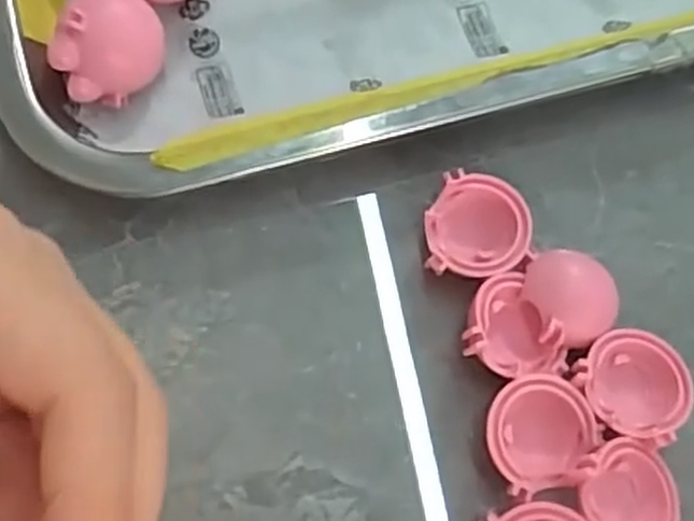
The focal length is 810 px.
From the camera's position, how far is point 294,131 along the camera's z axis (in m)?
0.23

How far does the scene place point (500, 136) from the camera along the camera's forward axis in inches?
9.67

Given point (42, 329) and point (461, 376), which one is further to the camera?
point (461, 376)

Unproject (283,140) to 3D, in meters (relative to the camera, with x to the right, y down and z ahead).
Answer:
(-0.017, -0.033, 0.223)

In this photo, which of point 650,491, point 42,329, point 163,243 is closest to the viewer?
point 42,329

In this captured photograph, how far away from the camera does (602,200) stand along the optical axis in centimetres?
24.2

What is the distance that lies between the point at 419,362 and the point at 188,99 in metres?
0.10

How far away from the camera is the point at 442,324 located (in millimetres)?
230

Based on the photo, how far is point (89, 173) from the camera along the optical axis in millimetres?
218

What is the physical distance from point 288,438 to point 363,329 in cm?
3.6

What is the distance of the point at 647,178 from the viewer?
245 mm

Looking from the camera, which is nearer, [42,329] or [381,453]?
[42,329]

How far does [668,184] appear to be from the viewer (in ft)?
0.80

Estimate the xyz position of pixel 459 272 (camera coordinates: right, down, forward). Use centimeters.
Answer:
(3.1, 0.3, 22.1)

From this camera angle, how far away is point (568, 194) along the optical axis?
0.792 ft

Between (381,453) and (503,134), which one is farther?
(503,134)

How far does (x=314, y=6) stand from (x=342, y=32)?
12 mm

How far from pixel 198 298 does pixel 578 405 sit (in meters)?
0.11

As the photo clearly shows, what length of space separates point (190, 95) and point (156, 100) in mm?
10

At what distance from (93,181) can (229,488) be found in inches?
3.50

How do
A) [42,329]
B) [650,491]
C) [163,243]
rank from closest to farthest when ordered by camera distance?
[42,329] < [650,491] < [163,243]

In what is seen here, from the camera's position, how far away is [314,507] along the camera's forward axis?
0.703 ft

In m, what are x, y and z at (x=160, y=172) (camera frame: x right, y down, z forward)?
(-0.050, -0.023, 0.218)
